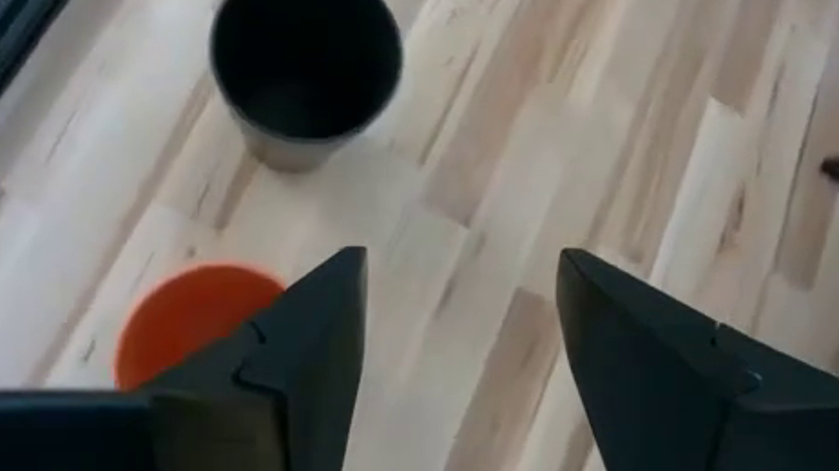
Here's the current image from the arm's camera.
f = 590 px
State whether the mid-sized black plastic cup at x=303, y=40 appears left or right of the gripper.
left
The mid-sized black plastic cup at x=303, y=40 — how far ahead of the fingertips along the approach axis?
20.6 centimeters
